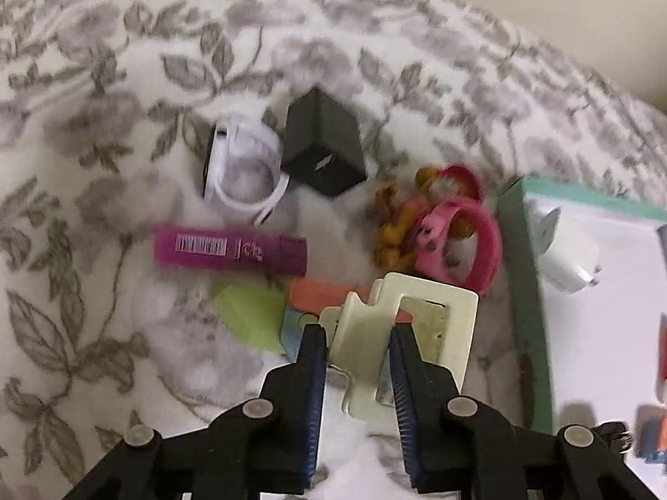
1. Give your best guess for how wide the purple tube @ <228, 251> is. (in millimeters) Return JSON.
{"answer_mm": 20}
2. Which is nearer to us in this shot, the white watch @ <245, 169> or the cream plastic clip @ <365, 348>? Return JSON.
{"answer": "cream plastic clip"}
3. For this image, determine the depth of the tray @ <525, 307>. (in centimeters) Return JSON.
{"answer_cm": 21.3}
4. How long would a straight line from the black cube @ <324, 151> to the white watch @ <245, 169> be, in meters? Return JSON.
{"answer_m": 0.056}
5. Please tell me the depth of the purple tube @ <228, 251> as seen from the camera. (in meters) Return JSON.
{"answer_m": 0.187}
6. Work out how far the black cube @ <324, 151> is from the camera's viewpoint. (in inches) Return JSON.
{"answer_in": 7.5}
